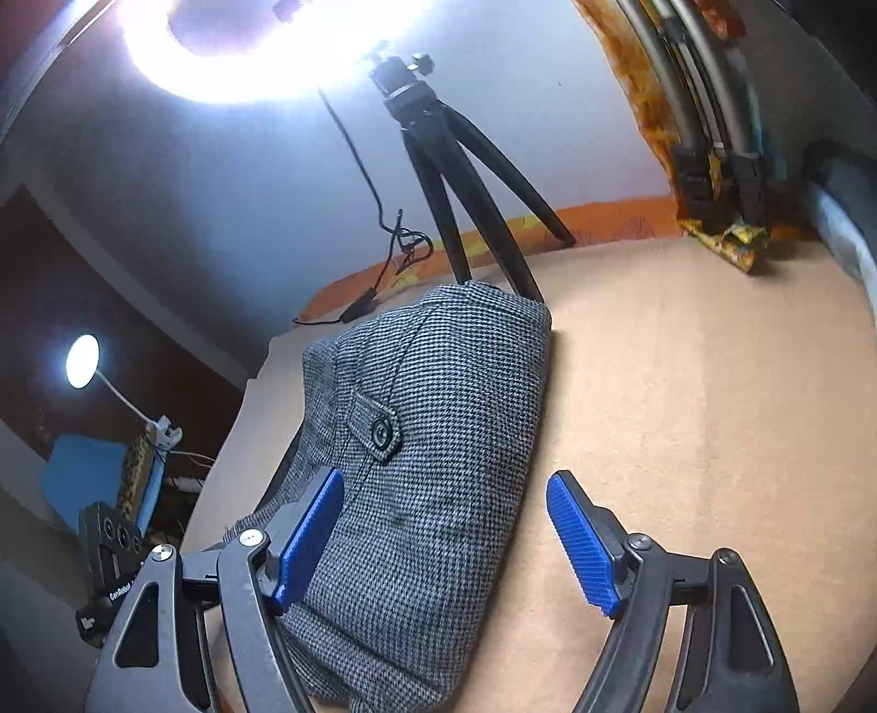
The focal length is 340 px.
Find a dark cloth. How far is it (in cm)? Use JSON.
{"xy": [425, 402], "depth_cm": 17.1}
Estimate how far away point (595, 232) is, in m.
0.245
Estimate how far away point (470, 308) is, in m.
0.190
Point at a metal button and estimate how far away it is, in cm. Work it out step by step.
Position in the image: (382, 431)
Endpoints: (382, 417), (382, 450)
Apparent size = 450 - 417 = 33 px
Physical size ≈ 1.9 cm
Distance from the camera = focal length * physical size / apparent size = 340 * 1.9 / 33 = 19.6 cm
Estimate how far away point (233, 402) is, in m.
1.462
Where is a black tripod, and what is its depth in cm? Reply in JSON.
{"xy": [433, 129], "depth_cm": 16.7}
